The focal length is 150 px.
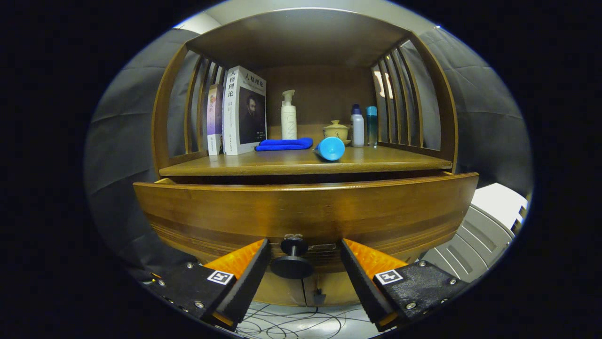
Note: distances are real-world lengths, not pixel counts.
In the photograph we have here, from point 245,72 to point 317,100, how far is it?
27.5cm

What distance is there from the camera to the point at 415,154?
25.4 centimetres

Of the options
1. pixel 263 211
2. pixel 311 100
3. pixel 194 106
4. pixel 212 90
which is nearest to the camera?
pixel 263 211

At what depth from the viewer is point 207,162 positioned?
247mm

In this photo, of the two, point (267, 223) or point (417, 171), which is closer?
point (267, 223)

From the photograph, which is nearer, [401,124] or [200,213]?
[200,213]

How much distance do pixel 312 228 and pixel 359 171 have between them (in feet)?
0.324

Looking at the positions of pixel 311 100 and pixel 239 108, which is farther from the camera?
pixel 311 100

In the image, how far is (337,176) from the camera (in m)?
0.188

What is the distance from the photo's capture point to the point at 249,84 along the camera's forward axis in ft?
1.083

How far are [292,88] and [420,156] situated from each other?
1.572ft

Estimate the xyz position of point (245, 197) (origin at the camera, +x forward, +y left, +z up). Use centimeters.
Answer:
(12.9, 5.4, -2.3)

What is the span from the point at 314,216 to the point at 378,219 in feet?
0.211

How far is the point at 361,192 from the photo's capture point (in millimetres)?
127

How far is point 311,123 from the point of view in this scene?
1.682 feet

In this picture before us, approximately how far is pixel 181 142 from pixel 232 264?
1.146 ft

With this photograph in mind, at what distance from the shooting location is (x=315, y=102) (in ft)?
1.598

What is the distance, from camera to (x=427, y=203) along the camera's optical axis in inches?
5.11

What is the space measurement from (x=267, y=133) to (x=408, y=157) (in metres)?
0.456

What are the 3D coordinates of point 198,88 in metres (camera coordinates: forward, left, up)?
(0.274, 0.293, 0.272)

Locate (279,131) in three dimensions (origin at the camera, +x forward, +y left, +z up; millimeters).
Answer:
(517, 94, 180)

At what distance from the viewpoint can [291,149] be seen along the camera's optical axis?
372mm

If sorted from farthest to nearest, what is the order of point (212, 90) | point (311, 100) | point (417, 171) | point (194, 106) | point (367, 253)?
point (311, 100) → point (212, 90) → point (194, 106) → point (417, 171) → point (367, 253)
